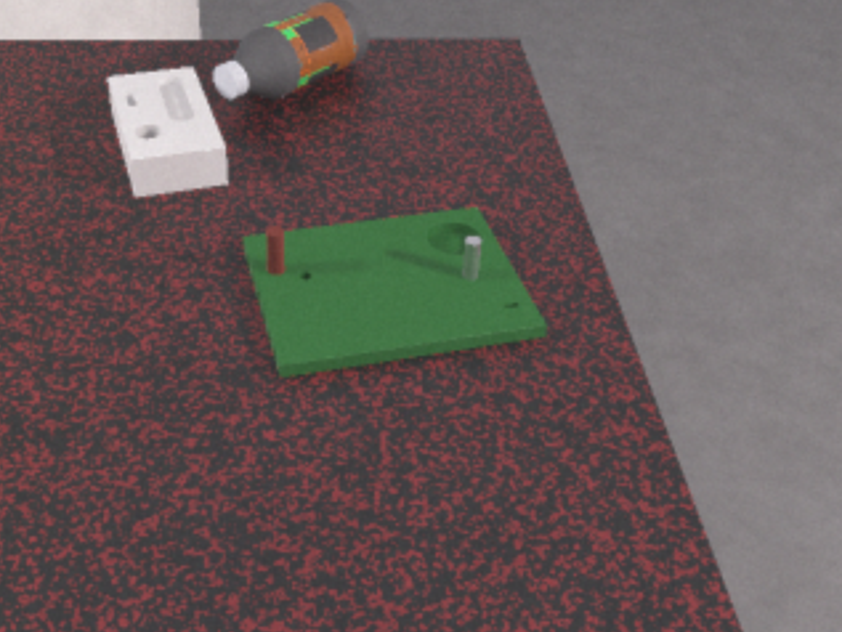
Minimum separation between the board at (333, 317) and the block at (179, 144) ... 3 inches
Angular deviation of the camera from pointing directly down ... 51°
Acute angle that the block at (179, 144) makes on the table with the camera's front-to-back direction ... 22°
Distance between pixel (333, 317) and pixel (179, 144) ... 9 inches
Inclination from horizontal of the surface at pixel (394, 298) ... 0°
